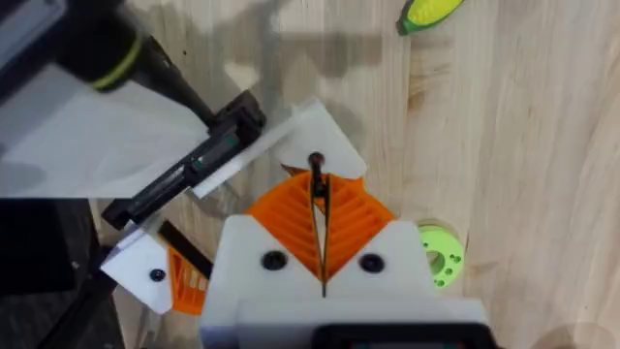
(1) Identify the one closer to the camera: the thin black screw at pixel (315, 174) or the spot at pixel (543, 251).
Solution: the thin black screw at pixel (315, 174)
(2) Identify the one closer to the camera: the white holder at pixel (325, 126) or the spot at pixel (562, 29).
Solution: the white holder at pixel (325, 126)
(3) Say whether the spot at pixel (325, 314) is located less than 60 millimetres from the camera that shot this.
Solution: no
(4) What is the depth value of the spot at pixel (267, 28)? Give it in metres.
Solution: 0.357 metres
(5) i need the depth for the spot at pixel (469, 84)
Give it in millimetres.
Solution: 396 millimetres
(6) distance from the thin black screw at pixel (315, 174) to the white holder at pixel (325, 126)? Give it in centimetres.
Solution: 3.2 centimetres
